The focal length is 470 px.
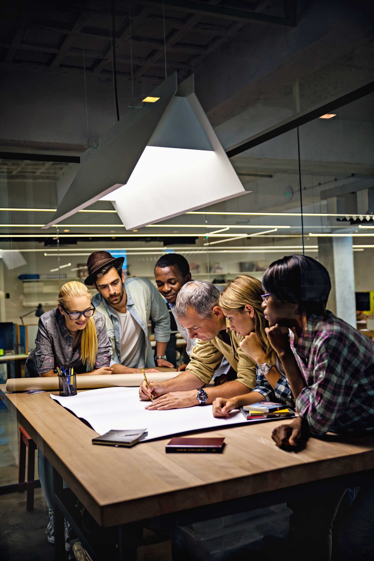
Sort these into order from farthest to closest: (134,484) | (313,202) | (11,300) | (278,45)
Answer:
(11,300) → (278,45) → (313,202) → (134,484)

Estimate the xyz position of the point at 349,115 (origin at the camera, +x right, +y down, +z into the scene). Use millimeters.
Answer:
(818, -834, 2373)

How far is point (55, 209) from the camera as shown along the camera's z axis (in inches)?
136

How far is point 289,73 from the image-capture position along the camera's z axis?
290 centimetres

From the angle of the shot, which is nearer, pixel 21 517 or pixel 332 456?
pixel 332 456

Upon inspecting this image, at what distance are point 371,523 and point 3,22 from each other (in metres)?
2.80

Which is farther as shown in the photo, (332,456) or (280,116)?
(280,116)

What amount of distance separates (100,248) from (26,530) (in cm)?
190

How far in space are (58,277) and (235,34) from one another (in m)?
2.03

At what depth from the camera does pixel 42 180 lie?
3486mm

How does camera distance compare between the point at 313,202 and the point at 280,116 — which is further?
the point at 280,116

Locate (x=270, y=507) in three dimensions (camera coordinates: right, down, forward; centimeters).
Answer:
(27, 73, 151)

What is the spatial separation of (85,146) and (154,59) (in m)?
0.91

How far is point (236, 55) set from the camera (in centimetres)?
292

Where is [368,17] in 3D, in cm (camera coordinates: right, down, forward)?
(93, -135, 242)

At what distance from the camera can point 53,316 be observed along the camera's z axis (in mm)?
2928

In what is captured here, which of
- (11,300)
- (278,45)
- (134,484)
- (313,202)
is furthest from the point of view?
(11,300)

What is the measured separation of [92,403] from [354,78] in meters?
2.14

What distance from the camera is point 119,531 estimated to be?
1.23 m

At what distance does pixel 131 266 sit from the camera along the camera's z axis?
11.4 feet

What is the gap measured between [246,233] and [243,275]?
418 millimetres

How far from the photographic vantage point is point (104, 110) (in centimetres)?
339

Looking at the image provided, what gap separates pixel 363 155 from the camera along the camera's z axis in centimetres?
236
